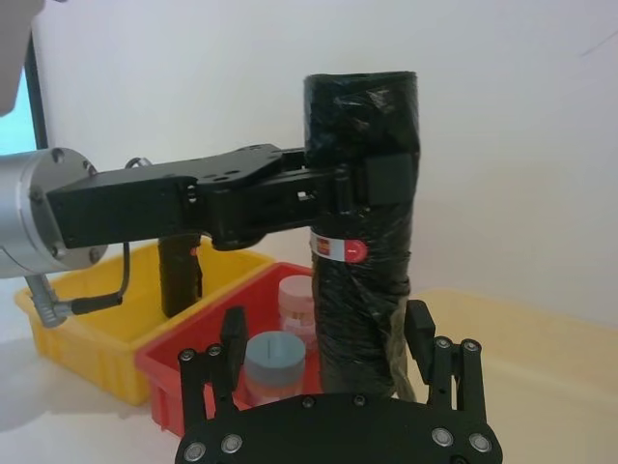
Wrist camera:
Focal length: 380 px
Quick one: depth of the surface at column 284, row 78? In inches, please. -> 20.8 inches
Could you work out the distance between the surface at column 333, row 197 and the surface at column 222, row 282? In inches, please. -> 16.9 inches
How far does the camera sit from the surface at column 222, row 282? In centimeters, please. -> 53.7 centimeters
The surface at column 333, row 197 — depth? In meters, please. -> 0.138 meters
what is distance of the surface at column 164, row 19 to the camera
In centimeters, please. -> 59.2 centimeters
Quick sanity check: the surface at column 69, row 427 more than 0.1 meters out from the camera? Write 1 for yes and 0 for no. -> 1
